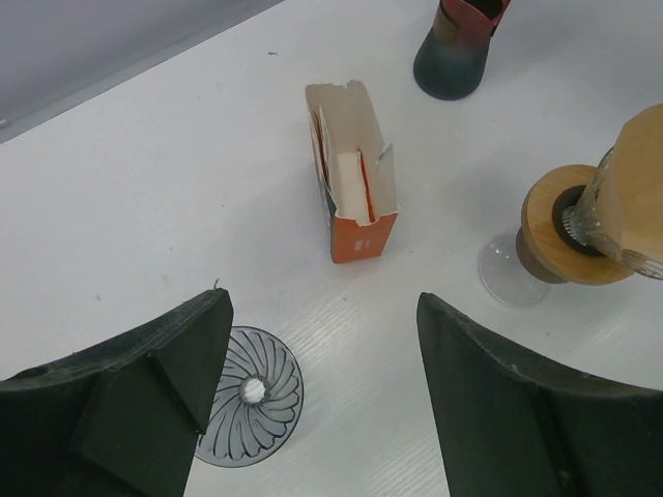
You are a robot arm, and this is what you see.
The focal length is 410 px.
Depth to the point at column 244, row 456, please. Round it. 32 cm
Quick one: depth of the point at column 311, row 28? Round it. 56 cm
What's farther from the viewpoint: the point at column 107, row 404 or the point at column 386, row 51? The point at column 386, row 51
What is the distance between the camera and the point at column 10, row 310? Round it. 43 cm
